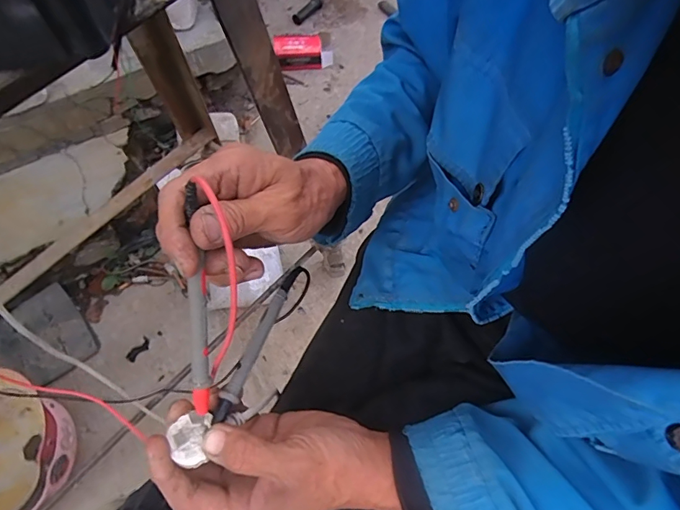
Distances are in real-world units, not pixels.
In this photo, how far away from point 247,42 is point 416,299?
15.61 inches

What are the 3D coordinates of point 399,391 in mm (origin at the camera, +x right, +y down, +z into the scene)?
(54, 126, 417)

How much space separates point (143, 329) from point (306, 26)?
1.163m

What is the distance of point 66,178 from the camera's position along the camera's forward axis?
3.456 ft

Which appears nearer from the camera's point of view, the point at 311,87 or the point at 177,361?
the point at 177,361

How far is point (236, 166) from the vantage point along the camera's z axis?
270 millimetres

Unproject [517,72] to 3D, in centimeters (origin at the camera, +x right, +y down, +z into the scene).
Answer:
(10.1, -10.4, 26.1)

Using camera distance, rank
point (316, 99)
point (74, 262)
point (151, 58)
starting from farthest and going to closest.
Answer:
point (316, 99), point (74, 262), point (151, 58)

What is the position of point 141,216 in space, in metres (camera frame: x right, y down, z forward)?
(-0.483, -0.094, 1.078)

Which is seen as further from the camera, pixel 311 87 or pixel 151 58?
pixel 311 87

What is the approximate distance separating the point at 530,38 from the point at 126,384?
3.371 ft

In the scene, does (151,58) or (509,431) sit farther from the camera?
(151,58)

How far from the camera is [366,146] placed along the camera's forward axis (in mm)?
354

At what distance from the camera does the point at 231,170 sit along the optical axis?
0.268 meters

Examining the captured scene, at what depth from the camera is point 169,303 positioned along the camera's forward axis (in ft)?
3.492

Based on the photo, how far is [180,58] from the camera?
862mm

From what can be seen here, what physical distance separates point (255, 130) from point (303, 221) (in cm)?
109.3

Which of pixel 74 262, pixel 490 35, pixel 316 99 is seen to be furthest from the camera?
pixel 316 99

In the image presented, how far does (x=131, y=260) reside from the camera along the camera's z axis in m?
1.081

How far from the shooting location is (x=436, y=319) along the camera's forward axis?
16.45 inches

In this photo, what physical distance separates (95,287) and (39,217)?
0.659 ft

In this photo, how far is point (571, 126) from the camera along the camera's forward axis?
19.2 centimetres

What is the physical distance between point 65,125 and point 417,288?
3.362ft
